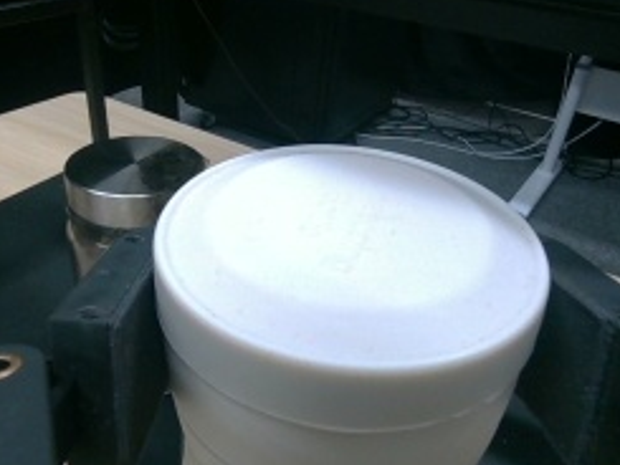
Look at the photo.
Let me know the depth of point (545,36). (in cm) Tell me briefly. The camera is 27 cm from point (545,36).
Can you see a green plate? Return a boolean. false
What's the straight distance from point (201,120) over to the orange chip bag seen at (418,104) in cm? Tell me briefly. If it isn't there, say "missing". missing
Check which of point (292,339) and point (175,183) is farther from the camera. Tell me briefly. Point (175,183) is more distant.
